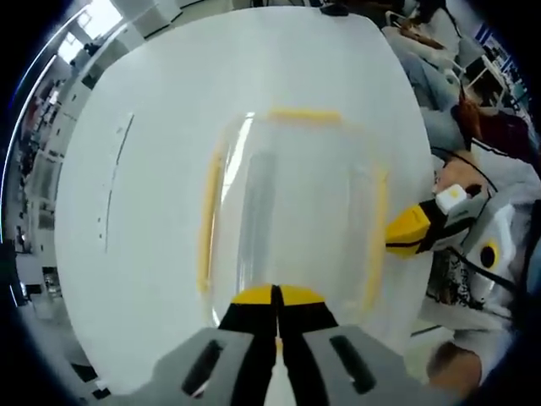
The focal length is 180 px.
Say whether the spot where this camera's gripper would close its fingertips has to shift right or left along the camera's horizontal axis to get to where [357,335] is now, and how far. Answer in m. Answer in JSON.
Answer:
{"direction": "right", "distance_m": 0.036}

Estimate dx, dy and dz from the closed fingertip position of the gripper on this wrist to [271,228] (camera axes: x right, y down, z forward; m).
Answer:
(-0.001, -0.020, 0.082)

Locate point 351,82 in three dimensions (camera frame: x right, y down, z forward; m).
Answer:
(0.124, -0.195, 0.223)

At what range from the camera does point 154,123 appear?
0.823 ft

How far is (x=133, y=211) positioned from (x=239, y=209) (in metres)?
0.197

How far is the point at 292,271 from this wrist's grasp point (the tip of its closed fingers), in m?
0.081

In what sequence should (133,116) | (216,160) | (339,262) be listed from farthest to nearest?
(133,116) > (216,160) > (339,262)

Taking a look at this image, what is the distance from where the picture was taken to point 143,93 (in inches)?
10.78

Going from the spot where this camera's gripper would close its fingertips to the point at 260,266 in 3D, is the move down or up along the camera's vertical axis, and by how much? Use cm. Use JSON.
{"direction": "down", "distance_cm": 2.4}

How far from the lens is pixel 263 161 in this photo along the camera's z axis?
0.218 metres

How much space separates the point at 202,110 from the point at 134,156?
156 millimetres

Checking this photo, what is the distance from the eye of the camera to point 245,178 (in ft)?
0.713

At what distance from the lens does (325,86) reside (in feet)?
0.740

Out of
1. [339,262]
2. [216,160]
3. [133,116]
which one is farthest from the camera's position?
[133,116]

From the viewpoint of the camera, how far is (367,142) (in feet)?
0.681

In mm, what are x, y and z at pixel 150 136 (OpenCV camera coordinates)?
(-221, -118, 247)

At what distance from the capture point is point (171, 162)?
0.233m

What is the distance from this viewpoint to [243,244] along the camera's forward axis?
0.677 ft

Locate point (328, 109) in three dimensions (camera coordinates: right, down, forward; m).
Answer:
(0.075, -0.131, 0.219)

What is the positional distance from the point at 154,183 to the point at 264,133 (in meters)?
0.185

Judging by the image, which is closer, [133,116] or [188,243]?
[188,243]

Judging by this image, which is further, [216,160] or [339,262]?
[216,160]

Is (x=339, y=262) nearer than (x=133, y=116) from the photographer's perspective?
Yes

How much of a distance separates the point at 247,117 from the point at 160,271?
10.27 inches

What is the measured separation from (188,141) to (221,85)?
11.4 centimetres

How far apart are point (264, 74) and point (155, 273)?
0.360 meters

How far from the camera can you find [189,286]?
206 mm
